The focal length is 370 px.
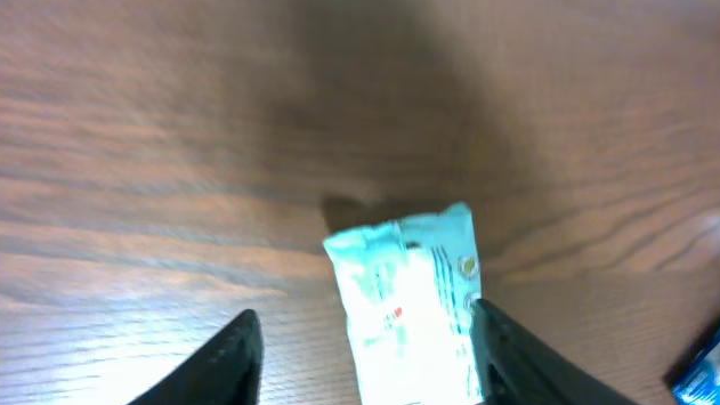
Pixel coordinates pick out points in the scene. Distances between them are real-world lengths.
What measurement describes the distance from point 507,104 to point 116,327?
0.256 metres

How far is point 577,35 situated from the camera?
0.270 m

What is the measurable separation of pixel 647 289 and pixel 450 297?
0.215 metres

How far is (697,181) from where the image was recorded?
30.9 cm

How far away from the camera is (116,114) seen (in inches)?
6.76

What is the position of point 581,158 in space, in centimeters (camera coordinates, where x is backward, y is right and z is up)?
(-26.7, 16.0, 3.2)

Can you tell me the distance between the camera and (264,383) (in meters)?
0.191

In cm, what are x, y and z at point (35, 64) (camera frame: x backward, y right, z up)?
(-16.2, -14.4, 6.1)

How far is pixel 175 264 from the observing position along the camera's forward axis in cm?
17.8

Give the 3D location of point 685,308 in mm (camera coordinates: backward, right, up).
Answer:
(-299, 263, -86)

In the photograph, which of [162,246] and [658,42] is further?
[658,42]

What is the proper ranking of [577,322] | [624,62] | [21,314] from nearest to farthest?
[21,314]
[577,322]
[624,62]

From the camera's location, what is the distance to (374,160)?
0.214 m

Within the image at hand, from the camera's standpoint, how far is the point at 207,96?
0.607 ft

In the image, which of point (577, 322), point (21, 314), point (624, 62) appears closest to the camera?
point (21, 314)

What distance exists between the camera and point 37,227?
0.160 metres

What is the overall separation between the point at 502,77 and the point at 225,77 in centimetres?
17.5

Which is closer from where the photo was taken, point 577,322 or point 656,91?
point 577,322

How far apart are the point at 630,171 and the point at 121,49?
0.343m

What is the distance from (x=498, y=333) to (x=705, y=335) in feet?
1.159

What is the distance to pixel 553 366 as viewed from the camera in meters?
0.064

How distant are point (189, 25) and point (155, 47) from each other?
2.0 centimetres

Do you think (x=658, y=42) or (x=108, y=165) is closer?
(x=108, y=165)
